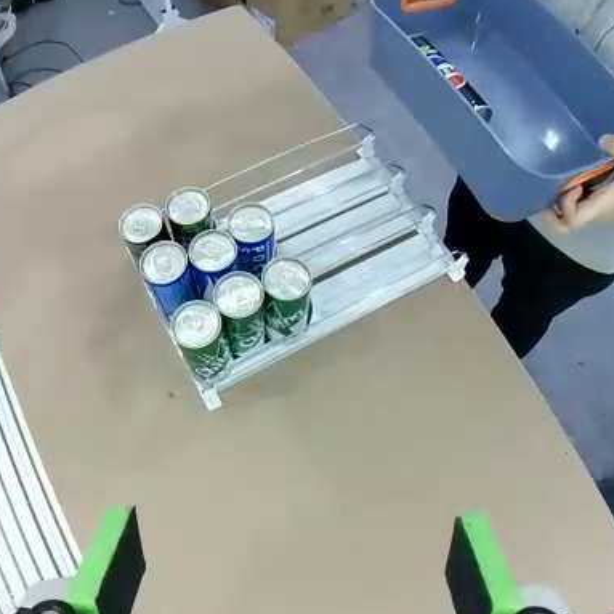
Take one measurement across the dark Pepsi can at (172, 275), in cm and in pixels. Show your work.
Physical size ≈ 4.4 cm
Edge pixels: (150, 287), (187, 268)
Apparent size = sqrt((187 - 150)^2 + (287 - 268)^2) = 42 px
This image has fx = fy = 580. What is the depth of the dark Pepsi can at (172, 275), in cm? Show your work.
Depth = focal length * physical size / apparent size = 580 * 4.4 / 42 = 60.8 cm
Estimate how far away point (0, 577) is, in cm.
74.8
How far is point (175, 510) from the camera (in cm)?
65.3
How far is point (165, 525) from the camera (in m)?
0.648
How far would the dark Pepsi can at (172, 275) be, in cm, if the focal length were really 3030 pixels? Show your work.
Depth = focal length * physical size / apparent size = 3030 * 4.4 / 42 = 317.4 cm
